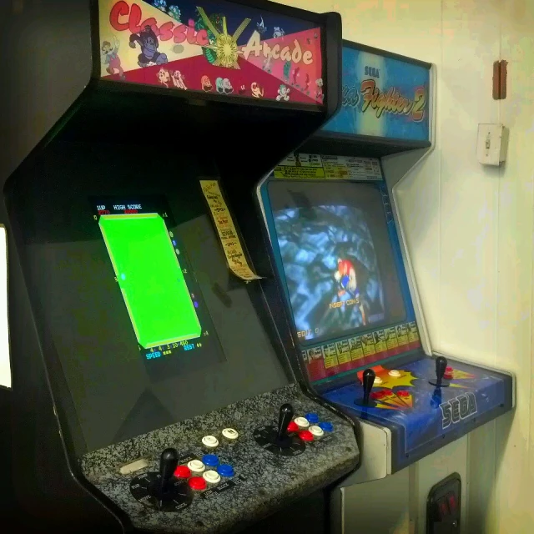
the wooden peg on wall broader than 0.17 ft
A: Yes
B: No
B: No
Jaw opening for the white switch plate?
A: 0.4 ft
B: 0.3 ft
B: 0.3 ft
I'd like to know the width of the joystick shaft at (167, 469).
0.1 ft.
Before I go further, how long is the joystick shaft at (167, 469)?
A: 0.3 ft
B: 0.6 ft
A: 0.3 ft
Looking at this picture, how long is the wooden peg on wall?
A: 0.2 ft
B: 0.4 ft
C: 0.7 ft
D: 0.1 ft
B: 0.4 ft
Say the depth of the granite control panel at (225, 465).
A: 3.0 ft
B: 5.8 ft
B: 5.8 ft
